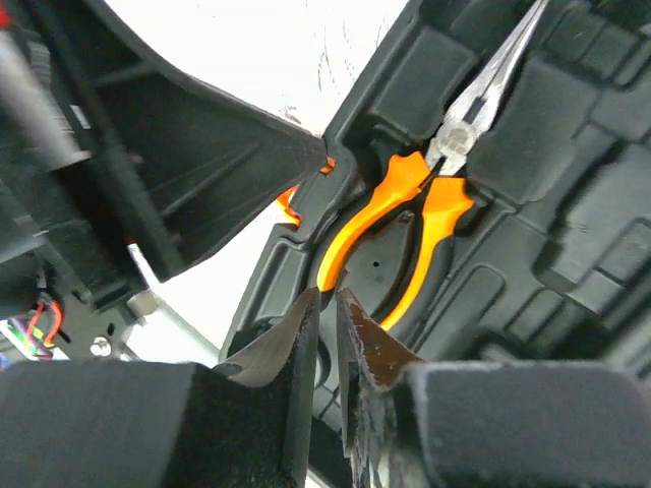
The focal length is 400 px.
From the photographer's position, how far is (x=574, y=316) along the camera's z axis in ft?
0.551

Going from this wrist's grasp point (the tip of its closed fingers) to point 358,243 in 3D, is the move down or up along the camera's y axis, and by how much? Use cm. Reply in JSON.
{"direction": "up", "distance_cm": 2.1}

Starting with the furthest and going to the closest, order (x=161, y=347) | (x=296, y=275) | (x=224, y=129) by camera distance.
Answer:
(x=161, y=347), (x=296, y=275), (x=224, y=129)

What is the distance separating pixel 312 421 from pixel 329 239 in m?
0.103

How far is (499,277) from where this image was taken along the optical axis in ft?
0.591

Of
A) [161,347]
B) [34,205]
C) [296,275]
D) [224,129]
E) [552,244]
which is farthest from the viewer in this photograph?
[161,347]

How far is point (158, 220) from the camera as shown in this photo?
0.120m

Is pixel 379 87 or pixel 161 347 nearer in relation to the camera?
pixel 379 87

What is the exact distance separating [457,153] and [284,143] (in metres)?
0.071

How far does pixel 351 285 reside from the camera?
0.193 m

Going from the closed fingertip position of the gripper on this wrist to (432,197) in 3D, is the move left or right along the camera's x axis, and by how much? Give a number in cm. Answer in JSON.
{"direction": "right", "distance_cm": 4.4}

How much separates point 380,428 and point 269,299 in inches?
6.32

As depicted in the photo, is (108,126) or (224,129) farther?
(224,129)

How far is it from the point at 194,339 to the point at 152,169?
167 millimetres

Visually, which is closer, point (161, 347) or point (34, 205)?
point (34, 205)

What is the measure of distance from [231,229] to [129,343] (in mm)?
191

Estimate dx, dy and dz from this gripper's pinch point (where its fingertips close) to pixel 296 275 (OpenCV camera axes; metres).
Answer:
(-0.015, -0.006, 0.044)

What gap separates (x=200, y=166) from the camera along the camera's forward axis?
13.6cm

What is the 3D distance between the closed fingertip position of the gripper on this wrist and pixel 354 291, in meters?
0.046

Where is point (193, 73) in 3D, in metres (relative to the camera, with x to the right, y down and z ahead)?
(-0.078, -0.101, 0.229)

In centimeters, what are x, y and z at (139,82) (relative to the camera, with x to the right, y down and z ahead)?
(-5.3, -4.6, 11.0)

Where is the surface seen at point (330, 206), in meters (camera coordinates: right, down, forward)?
(0.000, -0.019, 0.178)

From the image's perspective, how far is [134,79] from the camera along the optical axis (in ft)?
0.354

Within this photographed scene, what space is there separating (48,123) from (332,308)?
142 mm

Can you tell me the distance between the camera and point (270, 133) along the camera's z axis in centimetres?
14.9

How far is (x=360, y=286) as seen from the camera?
19.2 cm

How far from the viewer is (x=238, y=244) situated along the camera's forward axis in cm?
23.9
